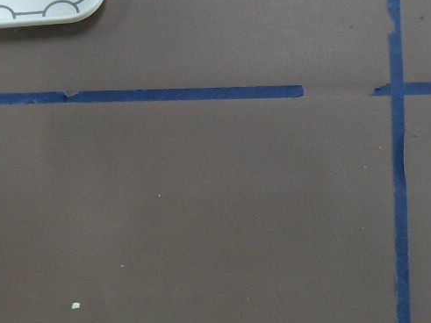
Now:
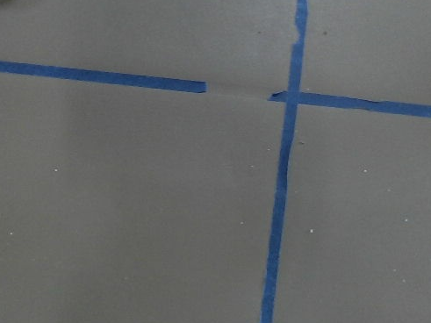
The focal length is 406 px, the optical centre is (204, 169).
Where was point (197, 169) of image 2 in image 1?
[307, 177]
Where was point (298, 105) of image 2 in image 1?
[405, 97]
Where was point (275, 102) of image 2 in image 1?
[379, 96]
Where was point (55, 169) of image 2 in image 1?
[158, 195]
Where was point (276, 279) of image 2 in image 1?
[409, 283]
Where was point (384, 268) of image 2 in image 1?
out of view
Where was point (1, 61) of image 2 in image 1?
[87, 91]
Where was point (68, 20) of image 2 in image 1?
[151, 41]
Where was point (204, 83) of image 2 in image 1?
[300, 87]
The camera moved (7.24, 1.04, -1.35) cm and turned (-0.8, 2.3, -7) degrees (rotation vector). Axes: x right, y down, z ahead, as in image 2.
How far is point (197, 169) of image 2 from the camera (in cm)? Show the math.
Match in image 1: (307, 177)
Lens distortion: small
With the camera's turn undone = (307, 177) rotated by (0.8, -2.3, 7) degrees = (288, 183)
Parallax in x = 288 - 197 = 91 px
Pixels from centre = 288 - 204 = 84 px
Depth = (focal length * move right - pixels from centre * move ahead) / parallax = (406 * 7.24 - 84 * (-1.35)) / 91 = (2939.44 - (-113.4)) / 91 = 3052.84 / 91 = 33.5 cm
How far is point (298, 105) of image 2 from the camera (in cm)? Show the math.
Match in image 1: (405, 97)
Lens distortion: small
With the camera's turn undone = (405, 97) rotated by (0.8, -2.3, 7) degrees = (393, 116)
Parallax in x = 393 - 298 = 95 px
Pixels from centre = 393 - 204 = 189 px
Depth = (focal length * move right - pixels from centre * move ahead) / parallax = (406 * 7.24 - 189 * (-1.35)) / 95 = (2939.44 - (-255.15)) / 95 = 3194.59 / 95 = 33.6 cm
